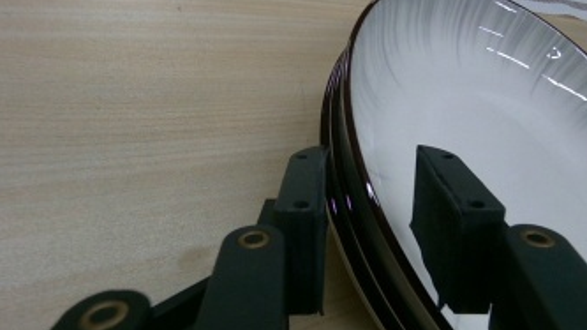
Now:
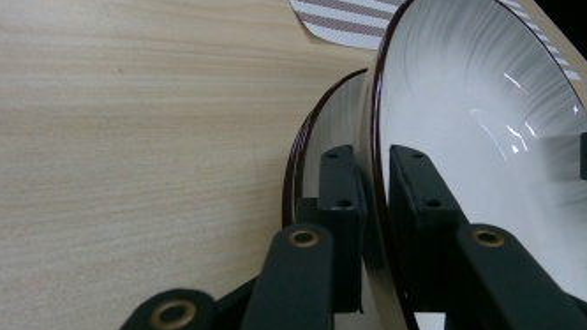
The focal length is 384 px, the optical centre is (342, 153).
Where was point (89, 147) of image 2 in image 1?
[151, 74]
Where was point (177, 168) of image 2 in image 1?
[229, 97]
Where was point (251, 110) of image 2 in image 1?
[299, 48]
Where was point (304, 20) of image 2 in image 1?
out of view
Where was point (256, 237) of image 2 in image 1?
hidden
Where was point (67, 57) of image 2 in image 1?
out of view
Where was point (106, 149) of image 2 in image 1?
[166, 76]
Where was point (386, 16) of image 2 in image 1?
out of view
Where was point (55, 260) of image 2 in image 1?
[124, 167]
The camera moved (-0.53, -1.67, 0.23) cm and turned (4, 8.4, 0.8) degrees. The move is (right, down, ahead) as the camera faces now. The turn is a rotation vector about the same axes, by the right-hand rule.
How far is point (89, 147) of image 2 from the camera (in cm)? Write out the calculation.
Same point in image 1: (151, 74)
Lens distortion: small
Corrected for the turn = (151, 74) rotated by (-4, -8.4, -0.8) degrees = (77, 99)
Disparity in y = 99 − 147 = -48 px
Pixels from centre = 99 − 153 = -54 px
Depth = (focal length × move down − pixels from centre × move ahead) / disparity = (384 × (-1.67) − (-54) × 0.23) / (-48) = (-641.28 − (-12.42)) / (-48) = -628.86 / (-48) = 13.1 cm
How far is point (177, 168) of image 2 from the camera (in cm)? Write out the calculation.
Same point in image 1: (229, 97)
Lens distortion: small
Corrected for the turn = (229, 97) rotated by (-4, -8.4, -0.8) degrees = (165, 124)
Disparity in y = 124 − 168 = -44 px
Pixels from centre = 124 − 153 = -29 px
Depth = (focal length × move down − pixels from centre × move ahead) / disparity = (384 × (-1.67) − (-29) × 0.23) / (-44) = (-641.28 − (-6.67)) / (-44) = -634.61 / (-44) = 14.4 cm
